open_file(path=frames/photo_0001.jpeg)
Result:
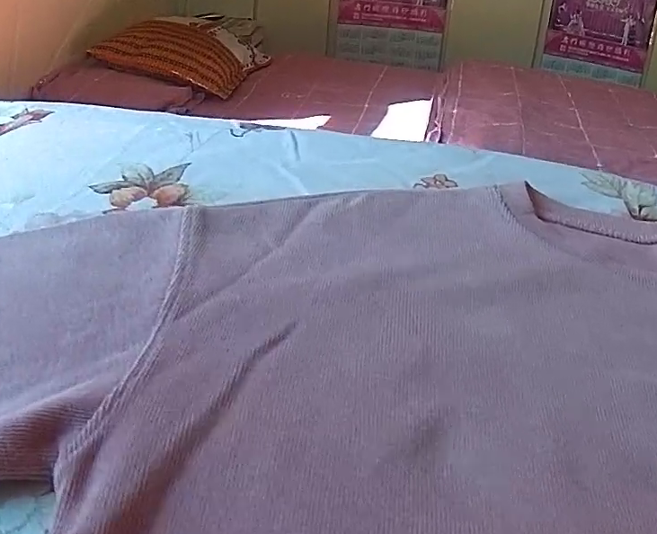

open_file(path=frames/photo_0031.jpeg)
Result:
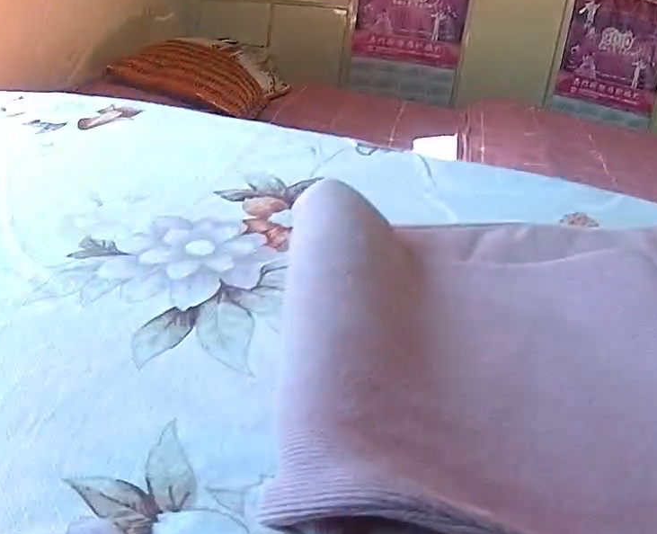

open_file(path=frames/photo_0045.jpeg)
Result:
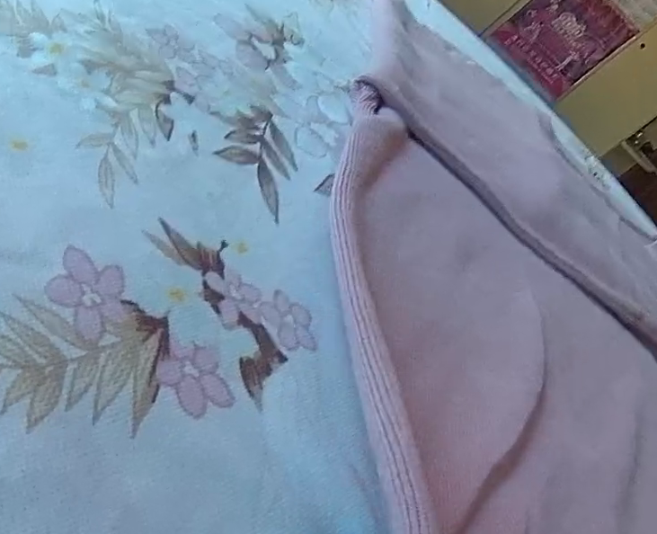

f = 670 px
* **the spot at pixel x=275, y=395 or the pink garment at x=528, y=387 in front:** spot at pixel x=275, y=395
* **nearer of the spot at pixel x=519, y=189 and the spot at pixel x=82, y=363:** spot at pixel x=82, y=363
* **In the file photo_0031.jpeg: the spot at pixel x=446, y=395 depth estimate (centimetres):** 21.9
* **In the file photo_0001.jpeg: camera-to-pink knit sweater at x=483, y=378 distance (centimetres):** 24.8
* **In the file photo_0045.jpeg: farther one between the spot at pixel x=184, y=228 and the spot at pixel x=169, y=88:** spot at pixel x=169, y=88
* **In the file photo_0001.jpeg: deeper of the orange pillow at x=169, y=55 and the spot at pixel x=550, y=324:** orange pillow at x=169, y=55
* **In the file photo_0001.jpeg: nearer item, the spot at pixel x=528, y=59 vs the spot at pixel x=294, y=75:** spot at pixel x=294, y=75
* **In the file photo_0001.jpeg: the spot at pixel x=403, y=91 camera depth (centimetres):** 169.6
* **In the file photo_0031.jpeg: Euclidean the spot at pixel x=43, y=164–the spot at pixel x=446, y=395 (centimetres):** 29.1
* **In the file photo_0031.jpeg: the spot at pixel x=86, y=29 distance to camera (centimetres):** 154.0
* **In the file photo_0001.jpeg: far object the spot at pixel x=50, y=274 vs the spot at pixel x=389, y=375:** spot at pixel x=50, y=274
